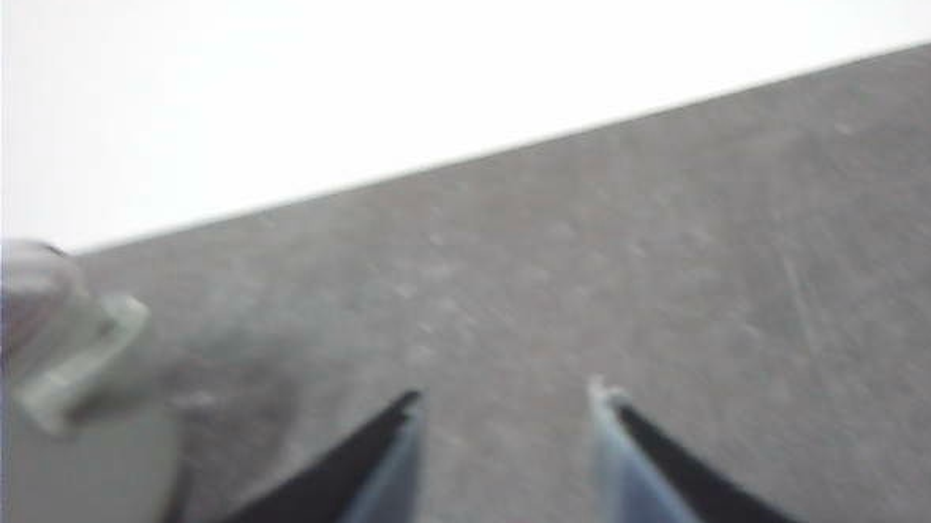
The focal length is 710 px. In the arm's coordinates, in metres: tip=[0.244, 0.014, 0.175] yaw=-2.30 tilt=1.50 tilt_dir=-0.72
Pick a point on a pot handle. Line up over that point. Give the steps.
Pot handle: pixel (70, 348)
Where the gripper would land: below the image
Gap right in the image ~ -0.216 m
Gap up in the image ~ 0.167 m
Image right, in the arm's axes = (cos(yaw), sin(yaw)) = (cos(-2.30), sin(-2.30)) = (-0.666, -0.746)
Image up, in the arm's axes = (-sin(yaw), cos(yaw)) = (0.746, -0.666)
Move = gap right * image right + gap up * image up = -0.216 * (-0.666, -0.746) + 0.167 * (0.746, -0.666) = (0.268, 0.050) m
New position = tip + move = (0.244, 0.014) + (0.268, 0.050) = (0.512, 0.064) m
Length of the move = sqrt(0.268**2 + 0.050**2) = 0.273 m
Already lined up (within 0.02 m)? 0.273 >= 0.02, so no
